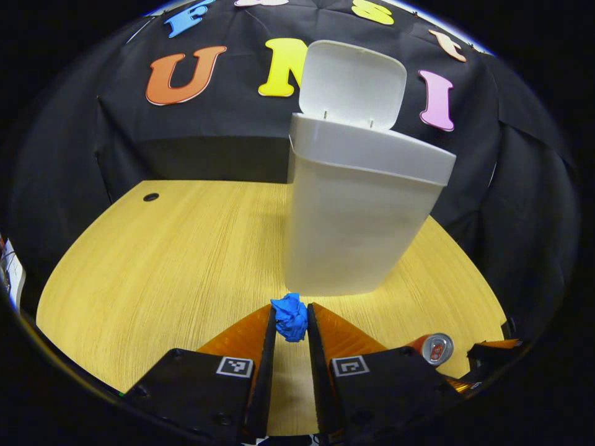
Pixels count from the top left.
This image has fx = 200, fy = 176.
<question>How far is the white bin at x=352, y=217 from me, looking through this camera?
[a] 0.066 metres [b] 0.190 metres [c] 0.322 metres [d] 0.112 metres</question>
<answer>[b] 0.190 metres</answer>
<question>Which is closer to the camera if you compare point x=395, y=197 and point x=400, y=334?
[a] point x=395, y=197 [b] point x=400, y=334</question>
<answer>[a] point x=395, y=197</answer>
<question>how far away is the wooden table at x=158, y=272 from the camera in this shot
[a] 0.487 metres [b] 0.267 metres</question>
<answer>[b] 0.267 metres</answer>
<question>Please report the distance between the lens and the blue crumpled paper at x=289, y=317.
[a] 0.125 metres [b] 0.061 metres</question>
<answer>[a] 0.125 metres</answer>
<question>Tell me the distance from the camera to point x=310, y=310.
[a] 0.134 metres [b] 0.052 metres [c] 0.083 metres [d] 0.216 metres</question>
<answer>[a] 0.134 metres</answer>
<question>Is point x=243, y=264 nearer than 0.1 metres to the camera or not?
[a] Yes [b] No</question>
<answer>[b] No</answer>
